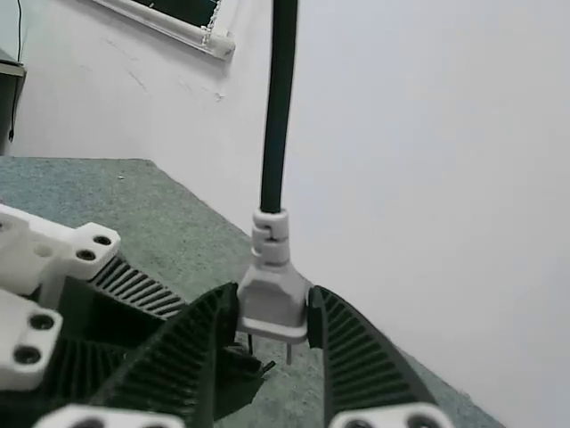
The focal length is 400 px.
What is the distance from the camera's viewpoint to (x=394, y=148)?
52.9 cm

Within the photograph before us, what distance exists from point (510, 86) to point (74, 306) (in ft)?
1.570

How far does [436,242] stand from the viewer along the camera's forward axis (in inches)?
20.05

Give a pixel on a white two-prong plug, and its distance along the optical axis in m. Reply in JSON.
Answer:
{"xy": [272, 299], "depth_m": 0.108}

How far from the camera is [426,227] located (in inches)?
20.27

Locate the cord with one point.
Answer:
(278, 107)

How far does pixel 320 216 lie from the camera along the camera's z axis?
23.76 inches

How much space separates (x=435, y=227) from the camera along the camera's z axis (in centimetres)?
50.8

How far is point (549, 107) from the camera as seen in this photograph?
0.427m

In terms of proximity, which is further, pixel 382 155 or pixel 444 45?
pixel 382 155

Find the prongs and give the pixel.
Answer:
(288, 350)

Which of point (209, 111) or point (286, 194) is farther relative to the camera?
point (209, 111)

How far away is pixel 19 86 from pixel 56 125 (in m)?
0.236

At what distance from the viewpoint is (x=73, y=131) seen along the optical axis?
0.973m

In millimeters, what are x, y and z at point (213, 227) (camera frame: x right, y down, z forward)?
(-132, 22, 658)

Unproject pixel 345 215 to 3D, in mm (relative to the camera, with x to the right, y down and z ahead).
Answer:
(75, 1, 579)

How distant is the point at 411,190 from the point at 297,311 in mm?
442

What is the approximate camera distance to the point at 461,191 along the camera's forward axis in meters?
0.487

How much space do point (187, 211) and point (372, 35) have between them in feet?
1.288

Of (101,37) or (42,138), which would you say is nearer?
(101,37)
